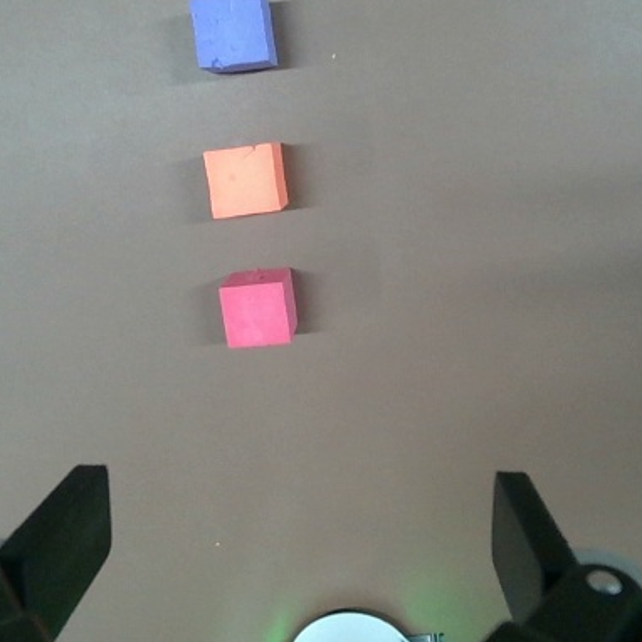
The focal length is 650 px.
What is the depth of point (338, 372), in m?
0.671
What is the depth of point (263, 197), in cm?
57.8
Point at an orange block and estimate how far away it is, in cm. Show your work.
Pixel: (246, 175)
Opposite edges: (209, 185), (282, 175)
Size in the image = √((282 - 209)² + (185 - 175)²) = 74 px
Physical size ≈ 6.6 cm
Depth = focal length · physical size / size in the image = 650 · 6.6 / 74 = 58.0 cm
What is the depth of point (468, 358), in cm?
66.4
